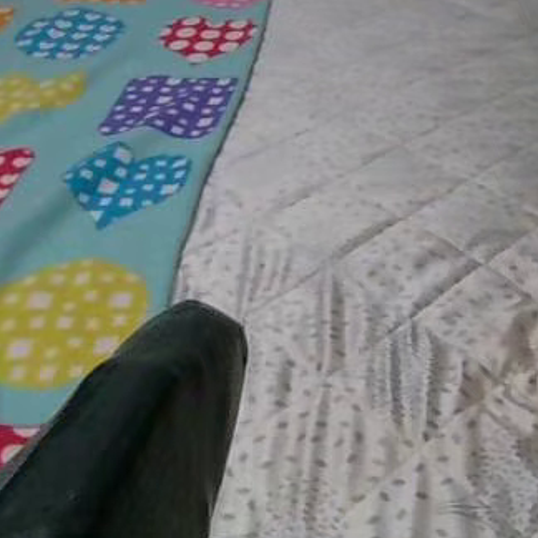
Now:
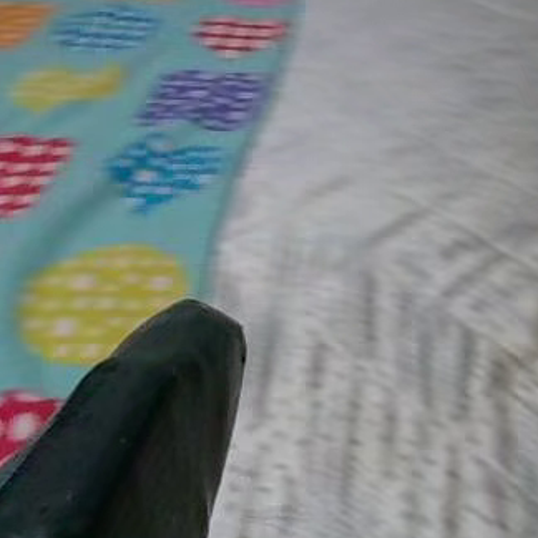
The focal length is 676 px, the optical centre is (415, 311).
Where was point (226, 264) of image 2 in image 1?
[190, 279]
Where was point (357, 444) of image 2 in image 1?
[324, 465]
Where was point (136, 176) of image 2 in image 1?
[98, 188]
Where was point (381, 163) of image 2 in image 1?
[351, 169]
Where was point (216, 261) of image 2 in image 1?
[179, 276]
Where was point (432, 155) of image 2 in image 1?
[404, 160]
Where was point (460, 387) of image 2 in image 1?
[431, 403]
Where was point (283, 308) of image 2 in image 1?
[249, 323]
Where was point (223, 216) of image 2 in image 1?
[188, 228]
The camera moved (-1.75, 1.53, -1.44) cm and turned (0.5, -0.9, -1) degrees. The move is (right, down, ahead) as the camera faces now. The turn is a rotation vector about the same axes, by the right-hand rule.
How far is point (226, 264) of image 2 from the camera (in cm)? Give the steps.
In image 1: (190, 279)
Lens distortion: small
Without the rotation = (190, 279) rotated by (-0.5, 0.9, 1) degrees = (202, 281)
Disparity in x = 202 - 226 = -24 px
Pixels from centre = 202 - 415 = -213 px
Depth = (focal length * move right - pixels from centre * move ahead) / disparity = (676 * (-1.75) - (-213) * (-1.44)) / (-24) = (-1183 - 306.72) / (-24) = -1489.72 / (-24) = 62.1 cm
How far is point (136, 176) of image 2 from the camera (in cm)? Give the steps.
In image 1: (98, 188)
Lens distortion: small
Without the rotation = (98, 188) rotated by (-0.5, 0.9, 1) degrees = (113, 190)
Disparity in x = 113 - 136 = -23 px
Pixels from centre = 113 - 415 = -302 px
Depth = (focal length * move right - pixels from centre * move ahead) / disparity = (676 * (-1.75) - (-302) * (-1.44)) / (-23) = (-1183 - 434.88) / (-23) = -1617.88 / (-23) = 70.3 cm
